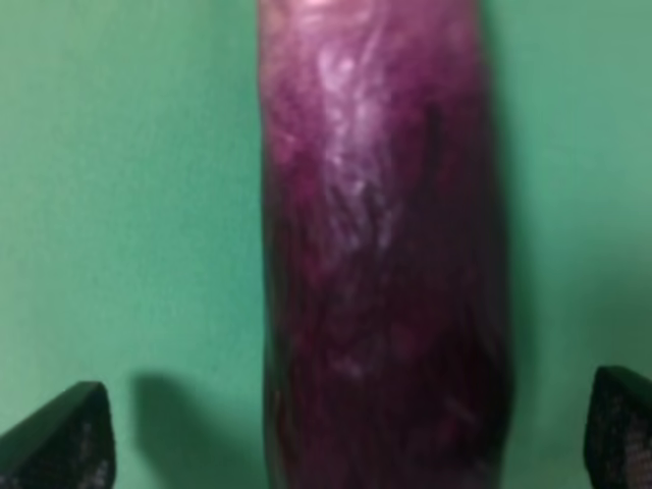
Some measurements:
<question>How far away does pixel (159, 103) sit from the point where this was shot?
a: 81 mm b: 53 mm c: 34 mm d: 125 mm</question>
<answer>d</answer>
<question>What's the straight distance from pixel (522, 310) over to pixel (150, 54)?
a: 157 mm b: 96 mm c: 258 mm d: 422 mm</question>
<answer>b</answer>
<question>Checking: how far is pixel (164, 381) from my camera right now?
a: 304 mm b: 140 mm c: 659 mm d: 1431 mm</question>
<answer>b</answer>
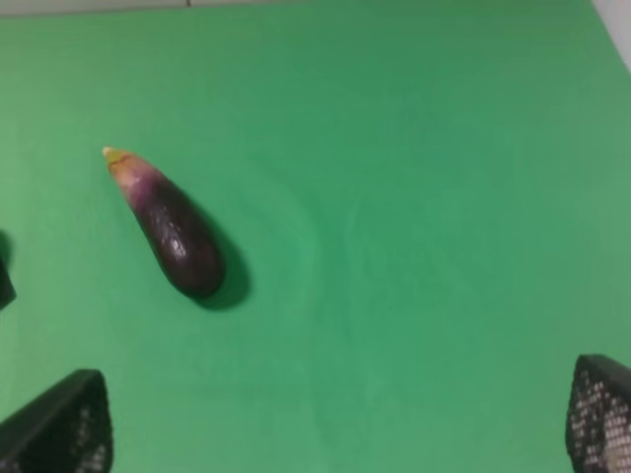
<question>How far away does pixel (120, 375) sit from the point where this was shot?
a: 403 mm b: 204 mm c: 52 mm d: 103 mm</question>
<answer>a</answer>
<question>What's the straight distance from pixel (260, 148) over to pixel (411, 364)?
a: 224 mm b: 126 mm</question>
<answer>a</answer>
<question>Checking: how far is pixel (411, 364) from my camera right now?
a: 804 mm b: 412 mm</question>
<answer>b</answer>
